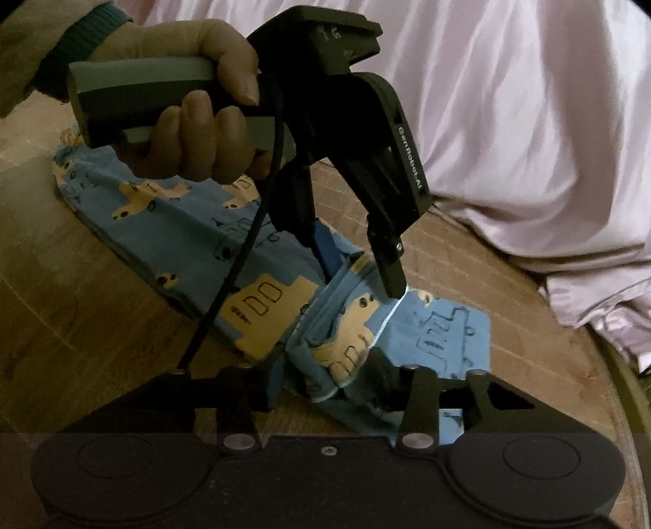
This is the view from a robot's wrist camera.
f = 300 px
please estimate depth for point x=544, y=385 Around 24.3 cm
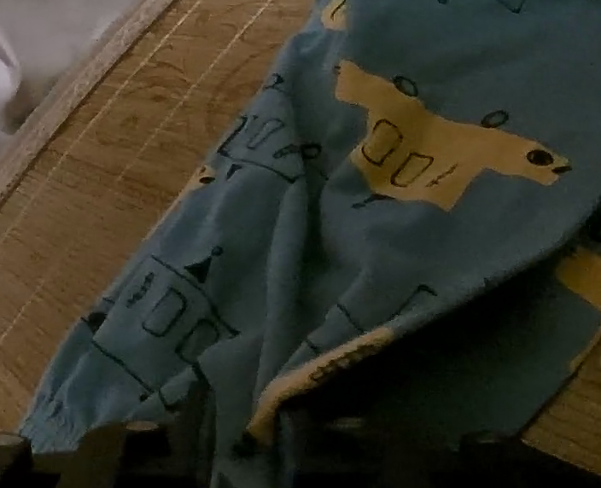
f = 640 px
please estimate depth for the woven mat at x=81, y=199 Around 31.8 cm
